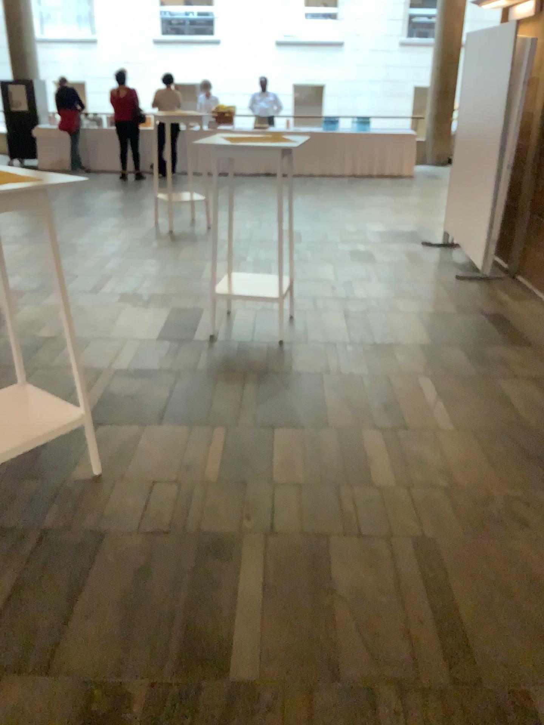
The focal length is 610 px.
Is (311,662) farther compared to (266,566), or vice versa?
(266,566)

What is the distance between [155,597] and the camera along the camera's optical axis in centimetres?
194

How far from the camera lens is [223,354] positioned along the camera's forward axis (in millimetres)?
3672

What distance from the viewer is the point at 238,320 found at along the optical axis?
414 cm

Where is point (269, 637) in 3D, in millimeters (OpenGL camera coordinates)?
(-12, -818, -1803)

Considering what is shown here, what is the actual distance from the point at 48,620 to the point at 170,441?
1050 mm

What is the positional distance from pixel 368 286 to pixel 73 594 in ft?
11.5

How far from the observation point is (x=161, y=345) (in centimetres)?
378

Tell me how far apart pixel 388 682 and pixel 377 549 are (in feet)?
1.74

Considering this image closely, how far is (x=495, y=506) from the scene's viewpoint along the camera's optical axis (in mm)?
2377

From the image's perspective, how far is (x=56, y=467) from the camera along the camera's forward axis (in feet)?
8.46

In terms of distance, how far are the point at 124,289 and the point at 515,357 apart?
2884mm

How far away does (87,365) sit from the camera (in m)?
3.52

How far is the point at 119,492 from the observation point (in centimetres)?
243

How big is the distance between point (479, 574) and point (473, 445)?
0.84m

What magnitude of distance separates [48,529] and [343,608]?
1.10 m

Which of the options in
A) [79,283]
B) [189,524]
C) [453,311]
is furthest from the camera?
[79,283]

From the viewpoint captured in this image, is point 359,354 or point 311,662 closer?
point 311,662

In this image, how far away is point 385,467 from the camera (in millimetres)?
2619

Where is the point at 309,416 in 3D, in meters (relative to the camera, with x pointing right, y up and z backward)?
(0.18, -0.28, -3.03)

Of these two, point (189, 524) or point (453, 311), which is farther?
point (453, 311)

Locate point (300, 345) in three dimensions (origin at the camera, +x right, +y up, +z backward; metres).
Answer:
(0.17, 0.09, -3.81)

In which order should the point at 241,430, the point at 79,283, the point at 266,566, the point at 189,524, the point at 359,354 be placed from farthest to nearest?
1. the point at 79,283
2. the point at 359,354
3. the point at 241,430
4. the point at 189,524
5. the point at 266,566
